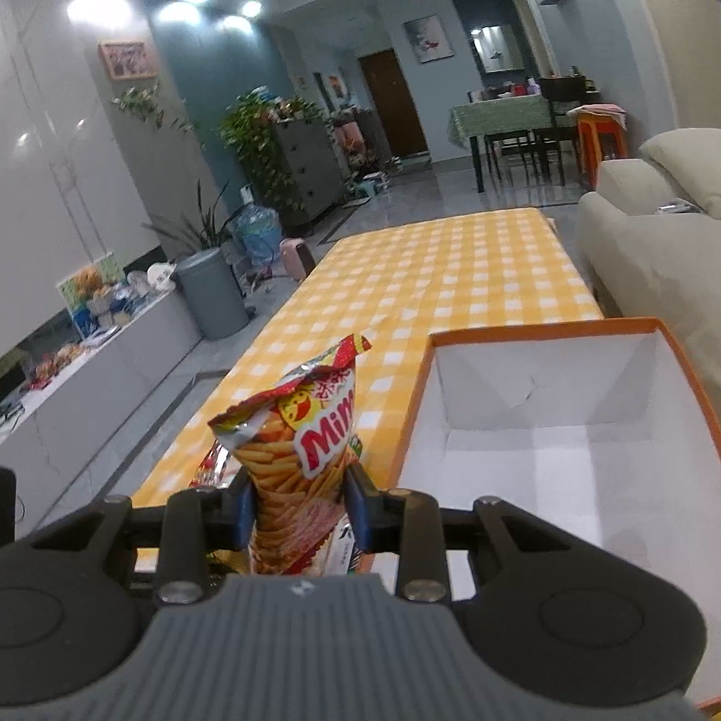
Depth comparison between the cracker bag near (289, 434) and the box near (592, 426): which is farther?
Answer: box
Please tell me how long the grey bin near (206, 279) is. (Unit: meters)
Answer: 0.425
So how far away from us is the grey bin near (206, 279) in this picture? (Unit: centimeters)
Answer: 185.2
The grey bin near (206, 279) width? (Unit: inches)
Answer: 10.2
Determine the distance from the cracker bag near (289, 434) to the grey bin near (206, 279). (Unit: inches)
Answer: 73.0
